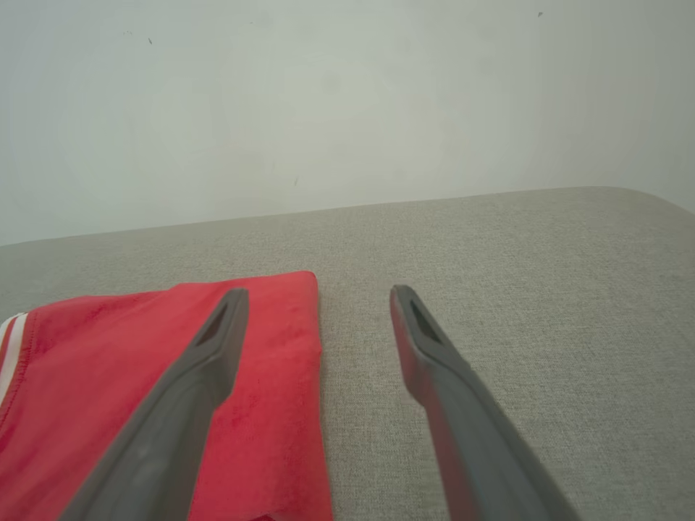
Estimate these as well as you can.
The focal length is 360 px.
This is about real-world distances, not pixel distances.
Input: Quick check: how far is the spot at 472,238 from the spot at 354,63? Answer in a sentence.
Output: As the crow flies, the spot at 472,238 to the spot at 354,63 is 36.1 cm.
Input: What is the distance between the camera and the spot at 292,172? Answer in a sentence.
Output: The distance between the lens and the spot at 292,172 is 63.5 cm.
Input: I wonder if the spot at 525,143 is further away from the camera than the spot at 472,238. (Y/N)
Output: Y.
